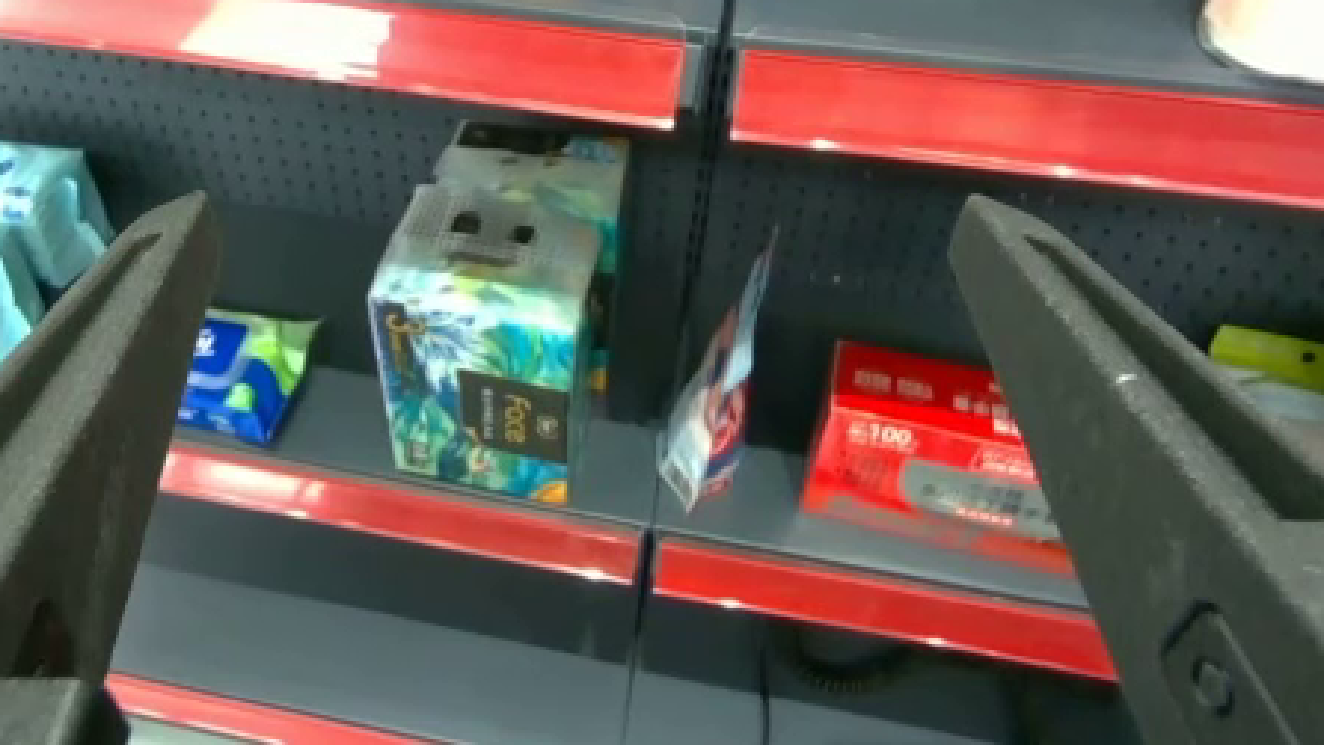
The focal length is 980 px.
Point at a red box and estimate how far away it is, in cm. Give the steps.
Position in the image: (918, 455)
Edges: (930, 532), (966, 367)
Size in the image = √((966 − 930)² + (532 − 367)²) = 169 px
Real size ≈ 12.0 cm
Distance from the camera = focal length × real size ÷ size in the image = 980 × 12.0 ÷ 169 = 69.6 cm
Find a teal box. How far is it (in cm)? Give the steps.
Position in the image: (482, 280)
Edges: (371, 326), (585, 356)
Size in the image = √((585 − 371)² + (356 − 326)²) = 216 px
Real size ≈ 13.9 cm
Distance from the camera = focal length × real size ÷ size in the image = 980 × 13.9 ÷ 216 = 63.1 cm
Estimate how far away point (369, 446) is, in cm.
74.0
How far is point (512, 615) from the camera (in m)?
1.01
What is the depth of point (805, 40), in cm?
42.7
